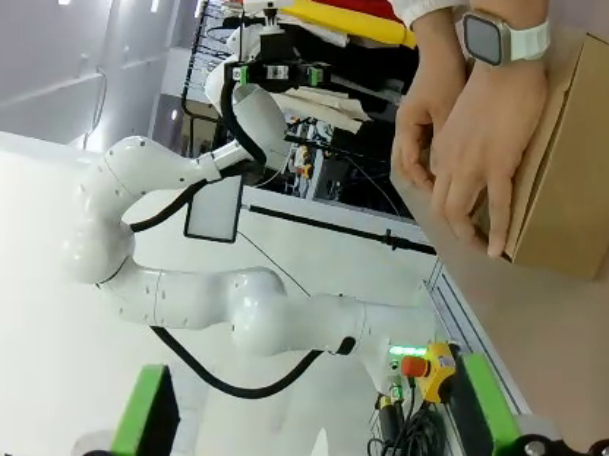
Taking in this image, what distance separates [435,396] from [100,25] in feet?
12.722

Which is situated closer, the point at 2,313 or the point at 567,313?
the point at 567,313

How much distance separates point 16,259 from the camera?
6.664 ft

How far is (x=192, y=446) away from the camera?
2395mm

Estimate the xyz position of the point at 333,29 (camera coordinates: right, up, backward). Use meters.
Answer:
(0.104, 0.724, -1.849)

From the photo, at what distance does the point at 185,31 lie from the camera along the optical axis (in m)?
6.188

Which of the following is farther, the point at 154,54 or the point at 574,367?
the point at 154,54

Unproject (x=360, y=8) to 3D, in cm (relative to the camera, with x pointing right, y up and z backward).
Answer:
(20.6, 80.3, -182.0)

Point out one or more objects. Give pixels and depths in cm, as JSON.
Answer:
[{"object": "box", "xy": [590, 155], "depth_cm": 35.2}]

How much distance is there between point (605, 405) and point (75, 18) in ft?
12.326

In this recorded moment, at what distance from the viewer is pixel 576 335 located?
0.401 m

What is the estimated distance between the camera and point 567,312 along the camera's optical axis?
1.383 ft

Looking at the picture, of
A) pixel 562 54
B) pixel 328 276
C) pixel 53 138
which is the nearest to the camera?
pixel 562 54

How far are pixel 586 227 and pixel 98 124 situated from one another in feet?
14.964

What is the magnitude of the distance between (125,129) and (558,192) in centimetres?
533.8

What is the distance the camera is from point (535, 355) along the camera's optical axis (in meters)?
0.456

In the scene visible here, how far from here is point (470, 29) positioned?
35.1 cm

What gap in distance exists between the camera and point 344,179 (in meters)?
3.457
